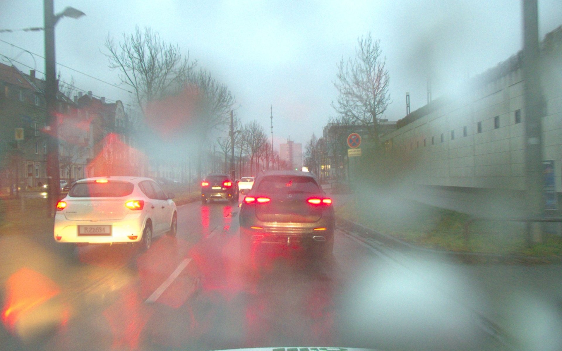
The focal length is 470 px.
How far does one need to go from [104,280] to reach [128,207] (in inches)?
50.7

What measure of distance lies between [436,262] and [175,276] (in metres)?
4.40

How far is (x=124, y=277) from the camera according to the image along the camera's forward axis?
837cm

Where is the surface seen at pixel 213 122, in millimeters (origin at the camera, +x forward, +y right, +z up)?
(37485, -5720, 3747)

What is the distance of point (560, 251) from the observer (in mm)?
7594

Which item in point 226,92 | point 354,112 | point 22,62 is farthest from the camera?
point 226,92

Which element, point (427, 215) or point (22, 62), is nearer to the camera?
point (427, 215)

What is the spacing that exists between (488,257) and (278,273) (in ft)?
11.5

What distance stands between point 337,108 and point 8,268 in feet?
46.1

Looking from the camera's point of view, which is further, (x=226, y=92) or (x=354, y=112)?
(x=226, y=92)

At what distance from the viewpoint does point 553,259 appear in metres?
7.44

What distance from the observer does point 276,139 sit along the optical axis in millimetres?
8297

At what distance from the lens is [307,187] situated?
833 cm

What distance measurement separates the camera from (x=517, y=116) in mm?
22557

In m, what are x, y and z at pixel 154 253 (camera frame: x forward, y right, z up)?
(8.60, -2.39, -1.39)

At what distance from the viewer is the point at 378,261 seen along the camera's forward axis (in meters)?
8.33

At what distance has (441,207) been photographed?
1658cm

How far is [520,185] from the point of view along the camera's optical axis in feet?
73.1

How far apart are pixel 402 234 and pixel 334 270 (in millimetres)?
2817

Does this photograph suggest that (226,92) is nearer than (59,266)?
No

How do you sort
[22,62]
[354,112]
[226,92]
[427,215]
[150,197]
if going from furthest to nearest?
[226,92], [354,112], [22,62], [427,215], [150,197]

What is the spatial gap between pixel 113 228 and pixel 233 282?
240 cm

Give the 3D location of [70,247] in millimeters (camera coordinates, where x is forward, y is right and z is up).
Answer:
(8387, -3808, -1274)
